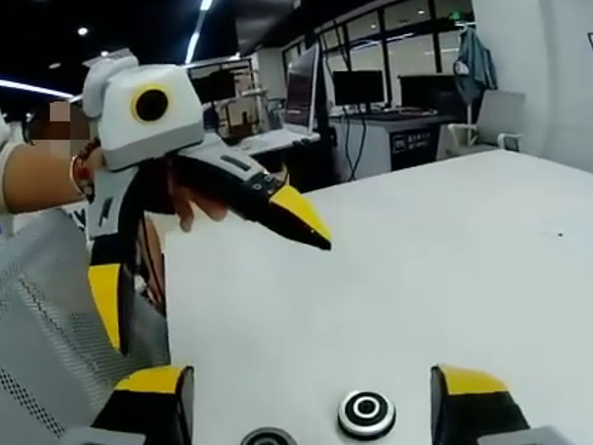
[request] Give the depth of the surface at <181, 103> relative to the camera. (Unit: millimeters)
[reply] 183 millimeters
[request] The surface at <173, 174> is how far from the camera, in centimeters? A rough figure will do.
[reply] 22 centimeters
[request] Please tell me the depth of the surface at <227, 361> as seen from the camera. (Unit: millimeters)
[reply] 268 millimeters
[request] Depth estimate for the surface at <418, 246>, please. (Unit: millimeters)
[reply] 417 millimeters
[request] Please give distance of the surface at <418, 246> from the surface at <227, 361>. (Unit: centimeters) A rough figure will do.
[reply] 30 centimeters
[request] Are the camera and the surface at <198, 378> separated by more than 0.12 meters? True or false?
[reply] True
